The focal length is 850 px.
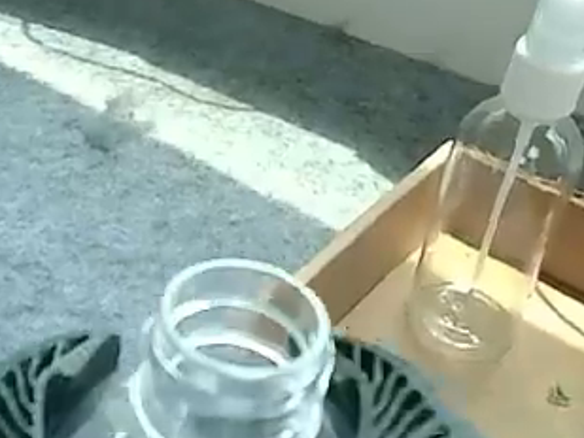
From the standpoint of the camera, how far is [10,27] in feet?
1.545

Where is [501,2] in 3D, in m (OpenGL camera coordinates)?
(0.110, 0.114, -0.449)

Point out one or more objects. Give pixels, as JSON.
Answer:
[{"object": "upright clear bottle", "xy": [225, 355]}]

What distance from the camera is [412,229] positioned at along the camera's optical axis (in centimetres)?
34.6

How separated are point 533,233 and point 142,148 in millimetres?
189

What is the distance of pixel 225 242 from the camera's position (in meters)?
0.353

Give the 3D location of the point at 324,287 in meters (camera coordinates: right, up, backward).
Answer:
(0.011, -0.024, -0.296)

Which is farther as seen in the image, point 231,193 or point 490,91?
point 490,91

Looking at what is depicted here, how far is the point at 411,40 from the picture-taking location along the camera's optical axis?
1.596 ft

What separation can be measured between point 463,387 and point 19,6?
340mm

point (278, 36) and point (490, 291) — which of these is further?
point (278, 36)

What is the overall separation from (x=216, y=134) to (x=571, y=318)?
0.180 meters

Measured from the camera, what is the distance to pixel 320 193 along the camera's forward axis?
0.385 metres

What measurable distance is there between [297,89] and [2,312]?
8.11 inches

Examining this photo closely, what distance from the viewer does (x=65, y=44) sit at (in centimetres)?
46.2

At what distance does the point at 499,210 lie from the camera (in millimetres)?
280

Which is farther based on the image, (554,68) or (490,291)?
(490,291)

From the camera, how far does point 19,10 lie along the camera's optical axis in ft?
1.593
